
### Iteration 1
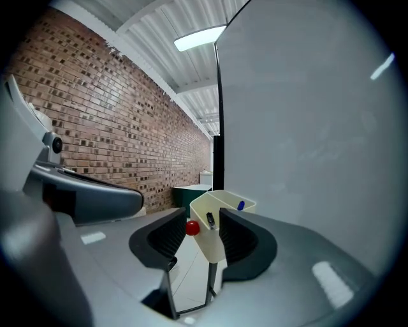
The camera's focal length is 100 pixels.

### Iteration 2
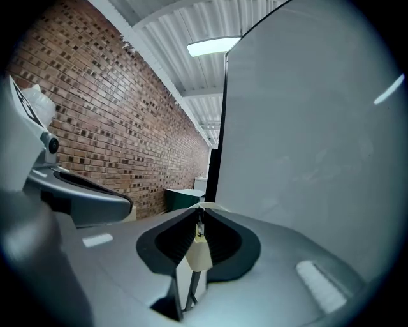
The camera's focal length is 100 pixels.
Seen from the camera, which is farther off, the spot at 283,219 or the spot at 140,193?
The spot at 140,193 is the more distant one.
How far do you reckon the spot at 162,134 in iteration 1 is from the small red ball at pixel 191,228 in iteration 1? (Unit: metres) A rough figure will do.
I get 1.8 metres.
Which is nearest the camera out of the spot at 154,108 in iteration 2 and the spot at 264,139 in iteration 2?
The spot at 264,139 in iteration 2 is in front.
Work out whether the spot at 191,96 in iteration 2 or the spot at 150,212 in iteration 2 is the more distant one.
the spot at 191,96 in iteration 2
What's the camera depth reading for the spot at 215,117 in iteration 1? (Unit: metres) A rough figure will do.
Around 3.4 metres.
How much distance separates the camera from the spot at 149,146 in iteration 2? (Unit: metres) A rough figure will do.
Its depth is about 1.4 metres.
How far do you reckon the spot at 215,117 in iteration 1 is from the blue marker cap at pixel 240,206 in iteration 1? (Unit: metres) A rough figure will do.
roughly 3.7 metres
